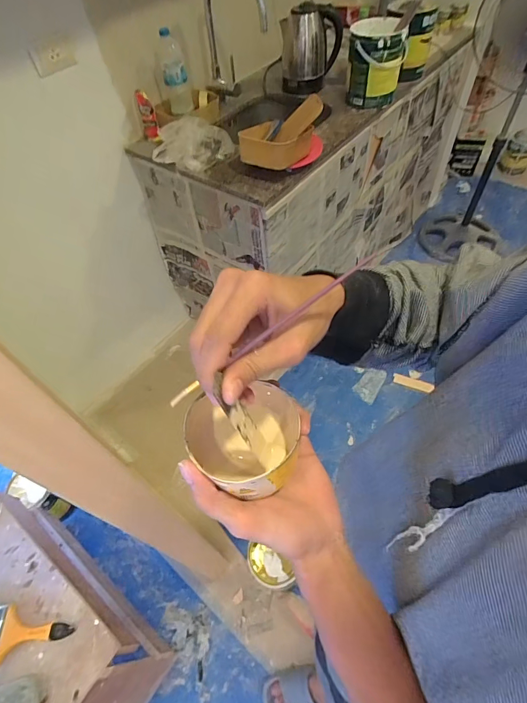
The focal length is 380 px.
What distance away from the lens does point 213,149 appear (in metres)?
1.156

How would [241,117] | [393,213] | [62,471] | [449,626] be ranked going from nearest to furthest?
[449,626] < [62,471] < [241,117] < [393,213]

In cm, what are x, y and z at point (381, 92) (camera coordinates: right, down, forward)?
(43.6, -97.0, 138.2)

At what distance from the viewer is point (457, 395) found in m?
0.342

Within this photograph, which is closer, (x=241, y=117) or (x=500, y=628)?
(x=500, y=628)

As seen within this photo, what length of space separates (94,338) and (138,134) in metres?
0.858

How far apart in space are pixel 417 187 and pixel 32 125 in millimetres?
2127

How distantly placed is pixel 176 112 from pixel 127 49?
0.265 m

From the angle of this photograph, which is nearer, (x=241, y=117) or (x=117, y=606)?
(x=117, y=606)

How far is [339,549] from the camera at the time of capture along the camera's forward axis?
302 mm

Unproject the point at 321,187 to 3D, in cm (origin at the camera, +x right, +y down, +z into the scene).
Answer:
(20.4, -58.7, 132.4)

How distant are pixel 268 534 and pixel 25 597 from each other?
0.823m

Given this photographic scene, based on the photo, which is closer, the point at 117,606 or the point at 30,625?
the point at 30,625

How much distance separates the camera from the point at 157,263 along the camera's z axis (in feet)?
5.497

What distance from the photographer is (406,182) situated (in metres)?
2.176

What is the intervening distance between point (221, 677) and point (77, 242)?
1.560 m

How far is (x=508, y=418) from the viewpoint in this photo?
27.7 cm

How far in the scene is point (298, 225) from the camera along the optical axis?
1305 millimetres

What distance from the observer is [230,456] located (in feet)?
1.004

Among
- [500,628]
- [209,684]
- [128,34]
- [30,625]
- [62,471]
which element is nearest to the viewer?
[500,628]

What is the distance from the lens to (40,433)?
369mm

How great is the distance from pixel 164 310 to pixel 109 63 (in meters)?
0.997

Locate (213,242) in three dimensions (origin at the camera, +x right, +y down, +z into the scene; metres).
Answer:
(-0.186, -0.400, 1.350)
